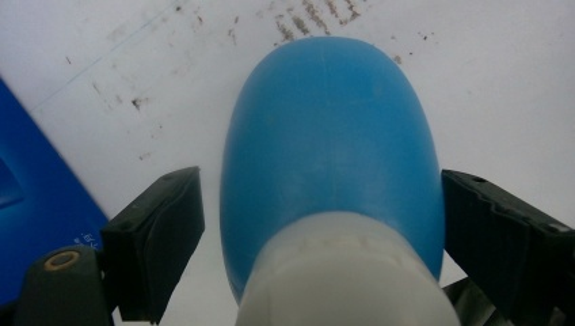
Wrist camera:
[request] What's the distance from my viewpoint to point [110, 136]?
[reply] 0.231 m.
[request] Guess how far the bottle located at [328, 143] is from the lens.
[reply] 0.075 m.
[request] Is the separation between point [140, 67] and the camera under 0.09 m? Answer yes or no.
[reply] No.
